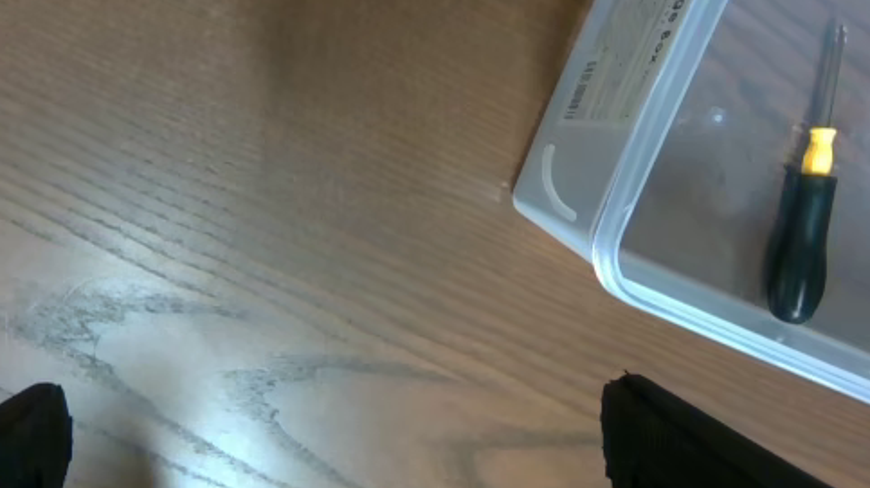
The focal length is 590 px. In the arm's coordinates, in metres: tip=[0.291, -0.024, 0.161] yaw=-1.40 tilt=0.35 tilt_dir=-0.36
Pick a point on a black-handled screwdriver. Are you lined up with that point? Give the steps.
Black-handled screwdriver: at (797, 249)
Going straight down, the gripper lands at: (284, 214)
Gap right in the picture ≈ 0.256 m
Gap up in the picture ≈ -0.021 m
Picture right, in the arm's axes = (cos(yaw), sin(yaw)) = (cos(-1.40), sin(-1.40)) = (0.170, -0.985)
Picture up, in the arm's axes = (-sin(yaw), cos(yaw)) = (0.985, 0.170)
Move = gap right × picture right + gap up × picture up = 0.256 × (0.170, -0.985) + (-0.021) × (0.985, 0.170) = (0.023, -0.256) m
Goal = tip + move = (0.291, -0.024) + (0.023, -0.256) = (0.314, -0.280) m
Distance to move = √(0.023² + (-0.256)²) = 0.257 m
Lined up (within 0.02 m)? 0.257 ≥ 0.02, so no
